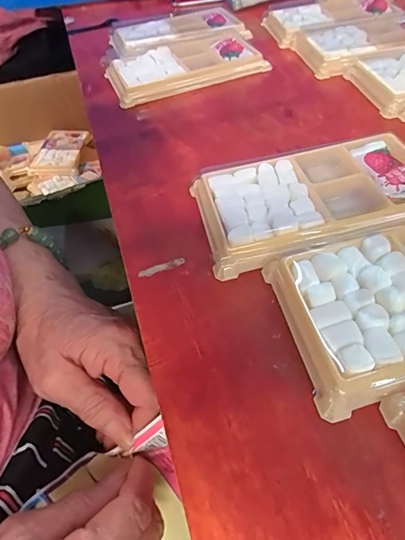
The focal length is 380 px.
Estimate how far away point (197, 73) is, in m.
0.346
